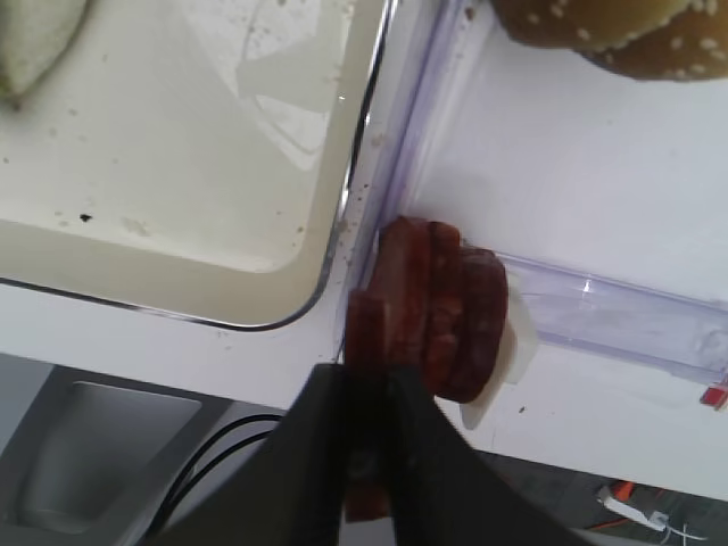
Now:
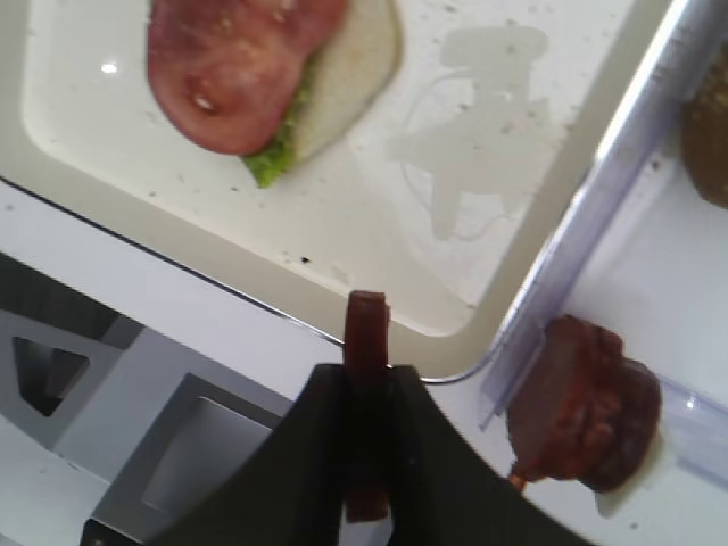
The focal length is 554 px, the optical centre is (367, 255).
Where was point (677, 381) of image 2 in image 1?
[534, 258]
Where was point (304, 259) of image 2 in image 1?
[84, 217]
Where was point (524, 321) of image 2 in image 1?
[361, 231]
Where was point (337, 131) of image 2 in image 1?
[58, 40]
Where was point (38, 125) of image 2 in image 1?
out of view
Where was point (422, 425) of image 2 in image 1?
on the gripper
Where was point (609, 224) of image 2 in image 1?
[428, 100]
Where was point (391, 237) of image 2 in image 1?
[183, 165]
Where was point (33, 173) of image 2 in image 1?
out of view
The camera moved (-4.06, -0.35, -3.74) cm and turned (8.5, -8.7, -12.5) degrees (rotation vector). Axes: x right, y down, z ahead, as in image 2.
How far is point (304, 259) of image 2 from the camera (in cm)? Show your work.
Match in image 1: (84, 217)
Lens distortion: small
Corrected for the turn = (84, 217) rotated by (-8.5, 8.7, 12.5) degrees = (189, 251)
Shift in x = 189 − 304 = -115 px
Pixels from centre = 189 − 367 = -178 px
Depth = (focal length × move right − pixels from centre × move ahead) / shift = (554 × (-4.06) − (-178) × (-3.74)) / (-115) = (-2249.24 − 665.72) / (-115) = -2914.96 / (-115) = 25.3 cm
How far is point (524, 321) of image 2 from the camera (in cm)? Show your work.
Match in image 1: (361, 231)
Lens distortion: small
Corrected for the turn = (361, 231) rotated by (-8.5, 8.7, 12.5) degrees = (442, 322)
Shift in x = 442 − 524 = -82 px
Pixels from centre = 442 − 367 = 75 px
Depth = (focal length × move right − pixels from centre × move ahead) / shift = (554 × (-4.06) − 75 × (-3.74)) / (-82) = (-2249.24 − (-280.5)) / (-82) = -1968.74 / (-82) = 24.0 cm
